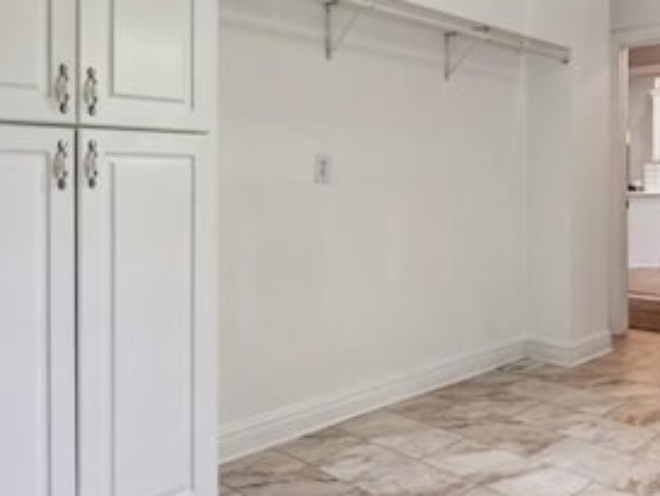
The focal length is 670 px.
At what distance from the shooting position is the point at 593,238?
3962mm

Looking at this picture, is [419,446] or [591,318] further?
[591,318]

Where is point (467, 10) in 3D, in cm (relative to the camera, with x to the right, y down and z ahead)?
(69, -117, 316)

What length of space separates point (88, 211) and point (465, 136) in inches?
90.7

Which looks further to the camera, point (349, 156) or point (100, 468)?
point (349, 156)

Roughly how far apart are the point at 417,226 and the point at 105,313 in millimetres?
1860

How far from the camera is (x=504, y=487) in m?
2.37

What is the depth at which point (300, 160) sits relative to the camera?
292cm

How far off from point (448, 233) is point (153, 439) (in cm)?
201

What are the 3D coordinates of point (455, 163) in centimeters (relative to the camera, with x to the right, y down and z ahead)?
(70, -47, 357)

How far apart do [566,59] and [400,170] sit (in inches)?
51.7

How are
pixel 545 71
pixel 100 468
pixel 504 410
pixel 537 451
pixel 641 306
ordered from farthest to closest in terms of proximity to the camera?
pixel 641 306 → pixel 545 71 → pixel 504 410 → pixel 537 451 → pixel 100 468

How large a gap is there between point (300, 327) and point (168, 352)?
1030 mm

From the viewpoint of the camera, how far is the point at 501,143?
3.82 meters

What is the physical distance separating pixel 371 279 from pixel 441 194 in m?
0.65

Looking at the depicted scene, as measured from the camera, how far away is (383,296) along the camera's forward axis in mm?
3290

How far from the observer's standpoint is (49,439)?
1.81 m

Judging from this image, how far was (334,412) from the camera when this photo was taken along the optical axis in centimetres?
310

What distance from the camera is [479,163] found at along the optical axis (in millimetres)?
3710

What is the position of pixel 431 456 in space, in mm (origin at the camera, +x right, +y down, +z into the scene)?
(422, 818, 2680)

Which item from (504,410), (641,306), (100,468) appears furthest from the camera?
(641,306)

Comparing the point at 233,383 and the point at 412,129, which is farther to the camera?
the point at 412,129

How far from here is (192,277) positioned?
204 cm
